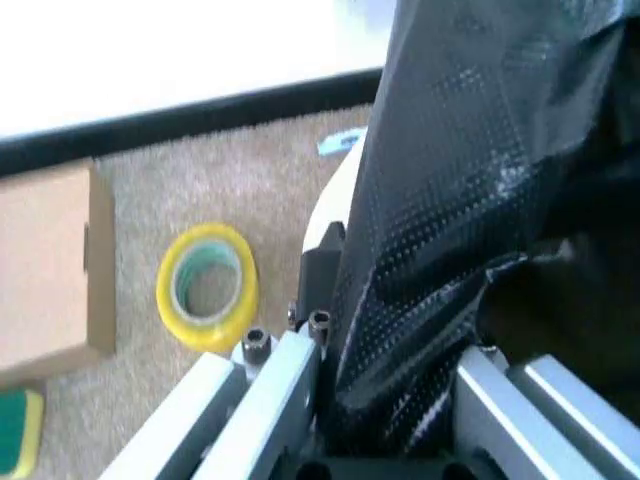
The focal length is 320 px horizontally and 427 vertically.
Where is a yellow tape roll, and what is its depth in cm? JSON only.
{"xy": [207, 244], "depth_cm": 42.0}
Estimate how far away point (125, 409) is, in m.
0.377
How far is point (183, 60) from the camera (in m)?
0.437
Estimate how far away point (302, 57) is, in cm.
48.0
